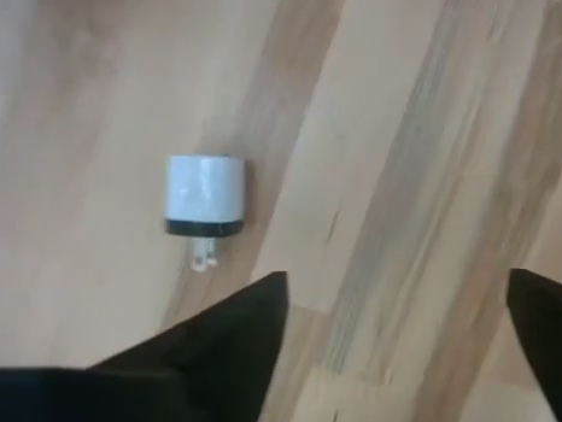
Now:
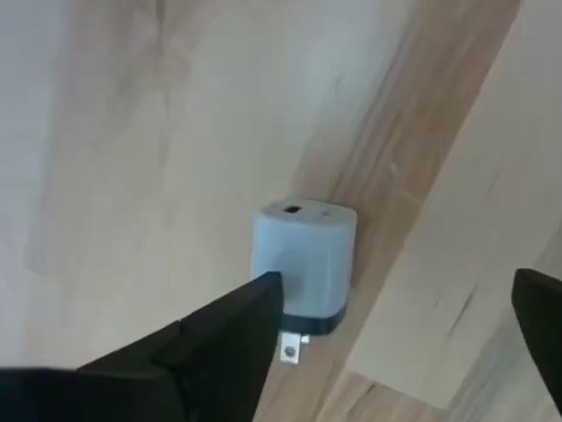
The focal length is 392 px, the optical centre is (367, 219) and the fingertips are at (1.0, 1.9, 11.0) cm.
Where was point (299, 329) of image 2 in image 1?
[203, 234]
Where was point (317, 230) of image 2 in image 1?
[212, 162]
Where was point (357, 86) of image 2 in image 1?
[241, 67]
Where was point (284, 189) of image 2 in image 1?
[188, 149]
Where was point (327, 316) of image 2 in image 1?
[224, 222]
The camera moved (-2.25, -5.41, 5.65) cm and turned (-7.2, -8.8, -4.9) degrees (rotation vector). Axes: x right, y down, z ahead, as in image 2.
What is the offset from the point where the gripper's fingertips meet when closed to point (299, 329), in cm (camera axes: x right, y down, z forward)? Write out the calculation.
In image 1: (203, 234)
Lens distortion: small
With the camera's turn undone = (203, 234) rotated by (7.2, 8.8, 4.9) degrees = (271, 174)
Shift in y = 174 − 329 = -155 px
Pixels from centre = 174 − 219 = -45 px
Depth = (focal length × move down − pixels from centre × move ahead) / shift = (392 × (-5.41) − (-45) × 5.65) / (-155) = (-2120.72 − (-254.25)) / (-155) = -1866.47 / (-155) = 12.0 cm
Right of the camera = (x − centre x) × depth / focal length = (299 − 367) × 12.0 / 392 = -2.1 cm
Down from the camera = (y − centre y) × depth / focal length = (329 − 219) × 12.0 / 392 = 3.4 cm
From the fingertips = (right, down, depth) − fingertips = (-2.1, 3.4, 12.0) − (1.0, 1.9, 11.0) = (-3.1, 1.5, 1.0) cm
Would closing now pinch that exact spot? maybe
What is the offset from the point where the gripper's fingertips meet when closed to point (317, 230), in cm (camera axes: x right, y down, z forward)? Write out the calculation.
In image 1: (212, 162)
Lens distortion: small
With the camera's turn undone = (212, 162) rotated by (7.2, 8.8, 4.9) degrees = (282, 104)
Shift in y = 104 − 230 = -126 px
Pixels from centre = 104 − 219 = -115 px
Depth = (focal length × move down − pixels from centre × move ahead) / shift = (392 × (-5.41) − (-115) × 5.65) / (-126) = (-2120.72 − (-649.75)) / (-126) = -1470.97 / (-126) = 11.7 cm
Right of the camera = (x − centre x) × depth / focal length = (317 − 367) × 11.7 / 392 = -1.5 cm
Down from the camera = (y − centre y) × depth / focal length = (230 − 219) × 11.7 / 392 = 0.3 cm
From the fingertips = (right, down, depth) − fingertips = (-1.5, 0.3, 11.7) − (1.0, 1.9, 11.0) = (-2.5, -1.6, 0.7) cm
Would closing now pinch that exact spot? maybe
